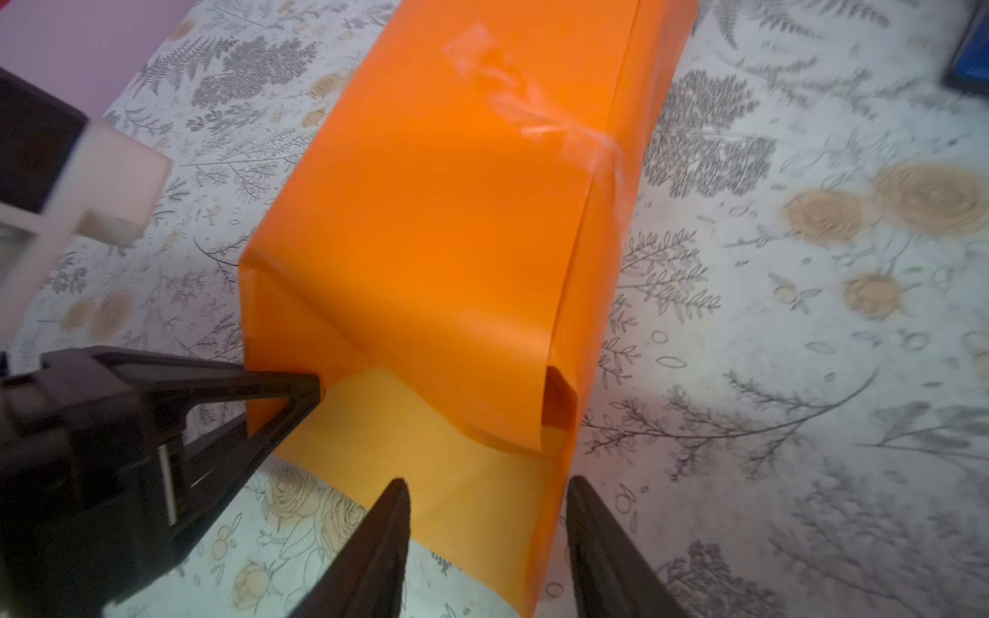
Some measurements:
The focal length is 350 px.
> Left or right of the gripper: the bright-orange paper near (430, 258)?
Left
> camera to the bright-orange paper distance pls
Report lengths in cm.
11.4 cm
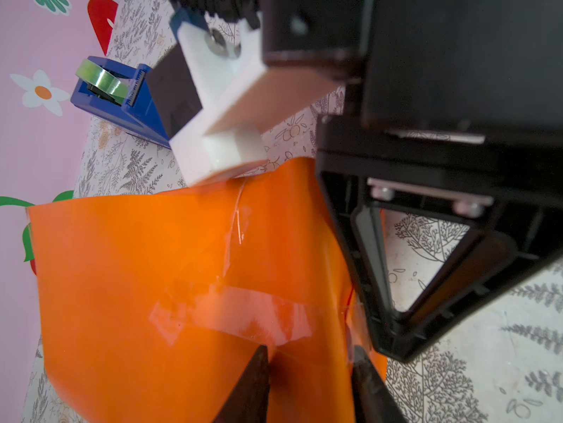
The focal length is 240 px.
> Left or right of the gripper: the grey-and-tan floral table covering?
Right
> camera to the grey-and-tan floral table covering distance pls
Report lengths in cm.
11.5 cm
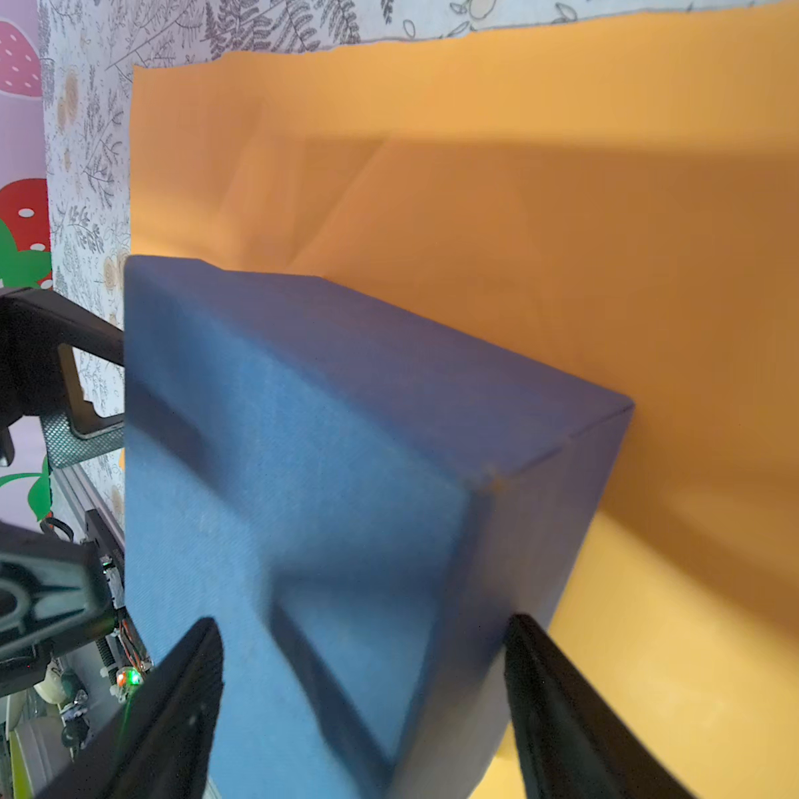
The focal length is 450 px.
> Left or right of the gripper: the orange paper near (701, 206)?
Right
> camera to the orange paper distance pls
Report lengths in cm.
9.7 cm
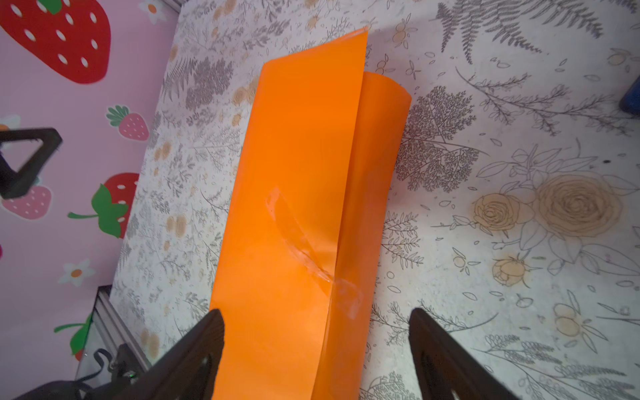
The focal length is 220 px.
> Left or right of the gripper: the grey-and-tan floral table covering?
Right
> camera to the grey-and-tan floral table covering distance pls
Report lengths in cm.
16.1 cm
